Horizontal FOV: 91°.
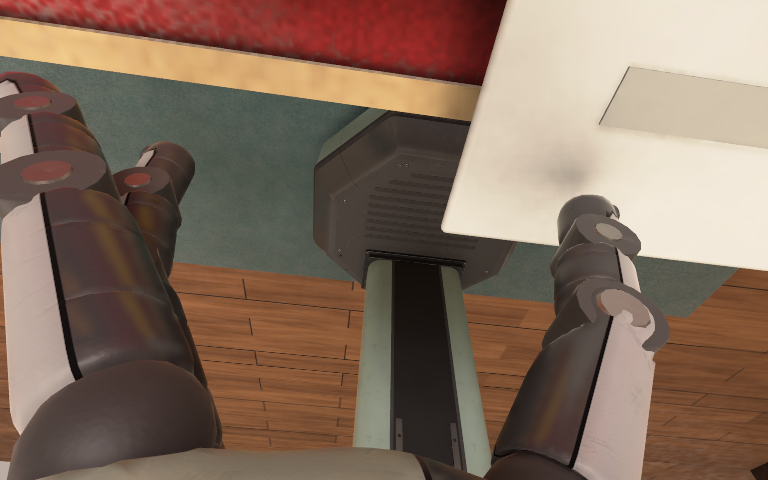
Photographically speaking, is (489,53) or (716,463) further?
(716,463)

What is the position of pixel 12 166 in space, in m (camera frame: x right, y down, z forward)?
(-0.065, -0.013, 0.066)

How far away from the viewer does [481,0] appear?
0.15m

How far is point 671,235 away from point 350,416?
219.9 cm

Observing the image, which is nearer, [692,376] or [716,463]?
[692,376]

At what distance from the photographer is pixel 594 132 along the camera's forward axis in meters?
0.14

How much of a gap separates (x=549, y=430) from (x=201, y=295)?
1593 millimetres

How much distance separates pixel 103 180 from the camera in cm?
6.7

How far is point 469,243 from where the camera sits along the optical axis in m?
0.90

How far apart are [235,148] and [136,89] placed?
26.1cm

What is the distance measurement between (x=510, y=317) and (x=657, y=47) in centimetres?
149.1

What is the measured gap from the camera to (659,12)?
114 millimetres

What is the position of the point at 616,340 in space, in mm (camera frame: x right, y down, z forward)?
(49, 21, 80)

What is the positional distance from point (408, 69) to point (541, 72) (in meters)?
0.06

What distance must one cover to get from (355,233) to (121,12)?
74.0 cm

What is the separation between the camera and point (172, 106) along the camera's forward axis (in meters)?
0.96

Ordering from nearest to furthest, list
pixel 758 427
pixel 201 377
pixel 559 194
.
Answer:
1. pixel 201 377
2. pixel 559 194
3. pixel 758 427

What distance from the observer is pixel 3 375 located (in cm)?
190.8

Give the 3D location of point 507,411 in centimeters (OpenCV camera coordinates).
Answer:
(66.4, 92.2, 201.9)

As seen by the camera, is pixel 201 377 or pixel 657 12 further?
pixel 657 12

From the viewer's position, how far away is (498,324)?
1.53 m

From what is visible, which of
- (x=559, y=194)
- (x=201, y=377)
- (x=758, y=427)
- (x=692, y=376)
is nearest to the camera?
(x=201, y=377)

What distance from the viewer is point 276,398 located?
199.2 cm
